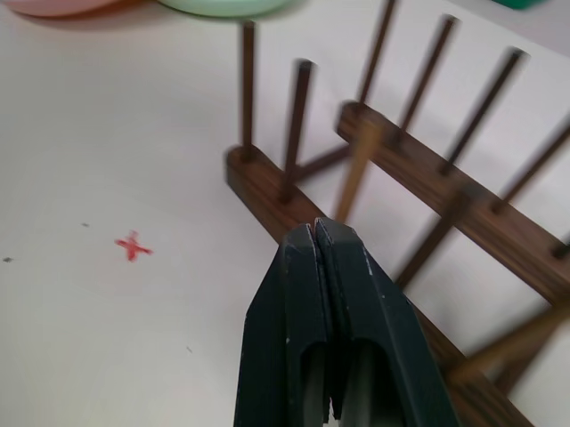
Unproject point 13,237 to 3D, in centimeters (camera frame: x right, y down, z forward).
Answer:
(-14.1, 1.4, 18.4)

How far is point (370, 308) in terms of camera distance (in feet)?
0.207

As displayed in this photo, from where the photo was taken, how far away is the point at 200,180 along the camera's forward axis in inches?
8.75

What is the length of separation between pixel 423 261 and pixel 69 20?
1.230 ft

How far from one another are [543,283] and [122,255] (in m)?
0.225

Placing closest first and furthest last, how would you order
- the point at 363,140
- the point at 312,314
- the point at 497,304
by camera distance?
the point at 312,314, the point at 363,140, the point at 497,304

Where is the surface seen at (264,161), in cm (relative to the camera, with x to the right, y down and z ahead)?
(-0.9, -3.1, 21.2)

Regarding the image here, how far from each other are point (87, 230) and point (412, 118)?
0.211 metres

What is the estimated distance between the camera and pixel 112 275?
17.7cm

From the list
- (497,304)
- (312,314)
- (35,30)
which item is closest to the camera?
(312,314)

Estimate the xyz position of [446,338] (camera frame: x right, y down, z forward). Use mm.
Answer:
(76, 57, 159)

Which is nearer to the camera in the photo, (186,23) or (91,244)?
(91,244)

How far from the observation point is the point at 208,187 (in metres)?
0.220

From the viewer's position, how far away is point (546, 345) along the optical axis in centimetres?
17.0

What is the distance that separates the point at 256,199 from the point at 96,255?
0.089 metres

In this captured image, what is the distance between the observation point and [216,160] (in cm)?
23.4

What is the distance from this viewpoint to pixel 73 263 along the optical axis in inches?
7.03

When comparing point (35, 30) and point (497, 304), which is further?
point (35, 30)

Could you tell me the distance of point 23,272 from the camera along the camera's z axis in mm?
173

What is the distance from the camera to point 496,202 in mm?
209

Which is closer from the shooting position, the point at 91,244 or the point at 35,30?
the point at 91,244

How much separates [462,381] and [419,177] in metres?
0.121

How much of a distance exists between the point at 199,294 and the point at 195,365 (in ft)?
0.112
